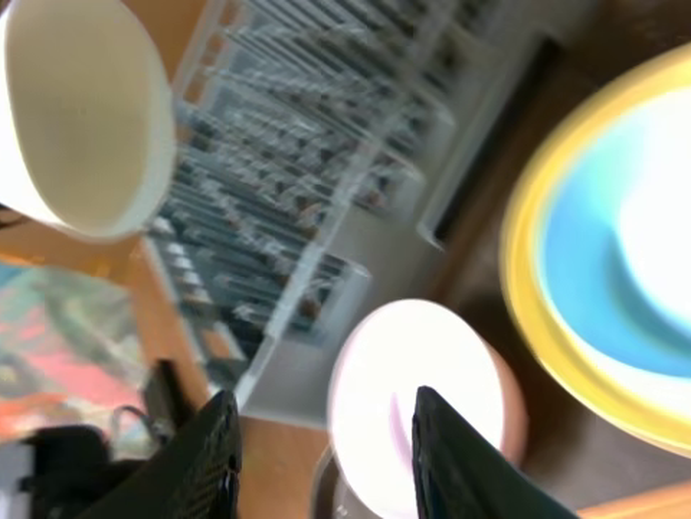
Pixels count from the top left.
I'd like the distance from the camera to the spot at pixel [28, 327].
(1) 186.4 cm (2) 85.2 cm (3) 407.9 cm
(2)
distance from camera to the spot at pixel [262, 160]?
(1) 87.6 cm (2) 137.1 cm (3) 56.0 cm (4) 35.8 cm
(3)
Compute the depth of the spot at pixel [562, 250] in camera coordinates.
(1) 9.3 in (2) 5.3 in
(1)
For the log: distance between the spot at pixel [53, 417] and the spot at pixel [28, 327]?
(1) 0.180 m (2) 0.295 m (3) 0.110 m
(1)
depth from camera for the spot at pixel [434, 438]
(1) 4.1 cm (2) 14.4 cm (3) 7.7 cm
(3)
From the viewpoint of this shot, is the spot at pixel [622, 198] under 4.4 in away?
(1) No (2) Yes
(1)
